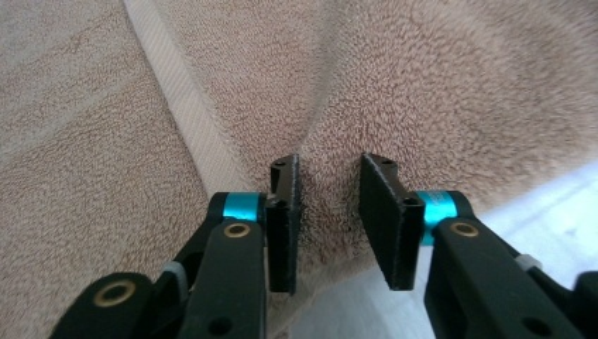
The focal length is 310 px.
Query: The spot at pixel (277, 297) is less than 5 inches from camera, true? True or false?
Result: True
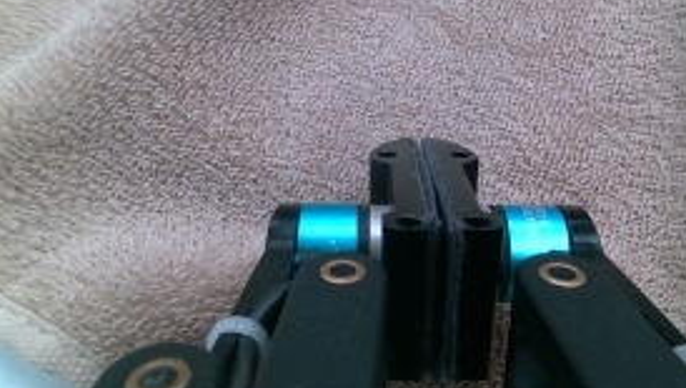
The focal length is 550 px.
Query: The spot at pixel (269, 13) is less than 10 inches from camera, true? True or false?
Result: True
